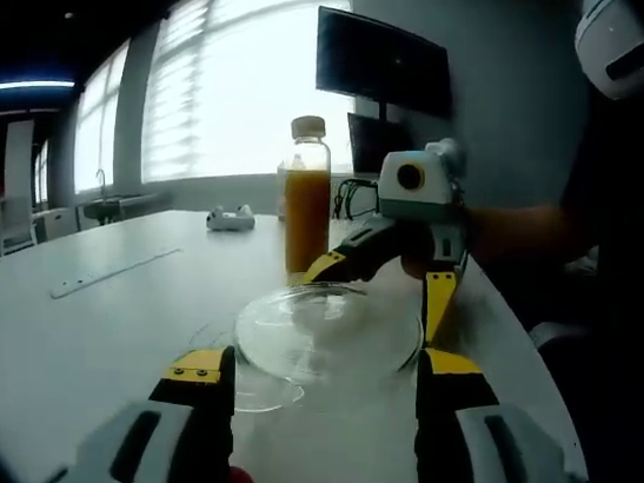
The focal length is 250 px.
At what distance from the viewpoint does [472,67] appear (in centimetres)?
80.3

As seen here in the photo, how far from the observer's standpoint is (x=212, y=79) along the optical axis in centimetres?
139.1

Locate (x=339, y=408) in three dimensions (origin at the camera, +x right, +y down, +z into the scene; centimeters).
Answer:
(1.2, 11.1, 13.9)

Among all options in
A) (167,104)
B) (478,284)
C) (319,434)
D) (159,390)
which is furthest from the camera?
(167,104)

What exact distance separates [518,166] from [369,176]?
704 mm

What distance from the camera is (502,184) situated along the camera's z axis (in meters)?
0.88

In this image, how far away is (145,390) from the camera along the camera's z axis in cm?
12.9

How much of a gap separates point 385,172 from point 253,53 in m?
1.64

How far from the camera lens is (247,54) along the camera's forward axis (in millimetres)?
1267

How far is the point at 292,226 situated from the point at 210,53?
1.90 meters

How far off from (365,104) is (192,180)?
1278 mm

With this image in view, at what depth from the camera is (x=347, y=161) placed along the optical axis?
1245 millimetres

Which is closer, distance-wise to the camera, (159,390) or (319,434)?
(159,390)

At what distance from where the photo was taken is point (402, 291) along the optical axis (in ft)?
1.01

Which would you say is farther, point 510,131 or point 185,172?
point 185,172

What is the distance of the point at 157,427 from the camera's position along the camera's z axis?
0.05 m

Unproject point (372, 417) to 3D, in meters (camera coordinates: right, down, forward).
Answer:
(0.033, 0.114, 0.130)

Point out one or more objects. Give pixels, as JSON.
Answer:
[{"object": "table", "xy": [87, 324]}]
